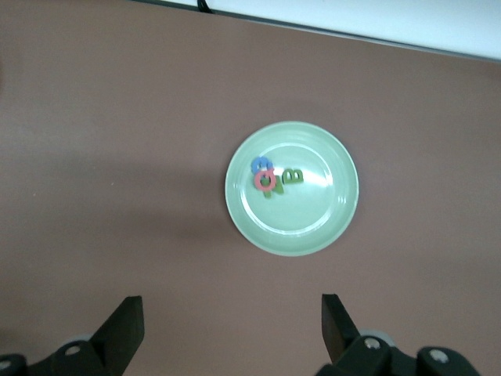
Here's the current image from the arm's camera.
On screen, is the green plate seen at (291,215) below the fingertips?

no

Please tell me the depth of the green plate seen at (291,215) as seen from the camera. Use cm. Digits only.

46.8

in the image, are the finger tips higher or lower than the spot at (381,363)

higher

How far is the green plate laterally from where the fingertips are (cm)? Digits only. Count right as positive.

+7.4

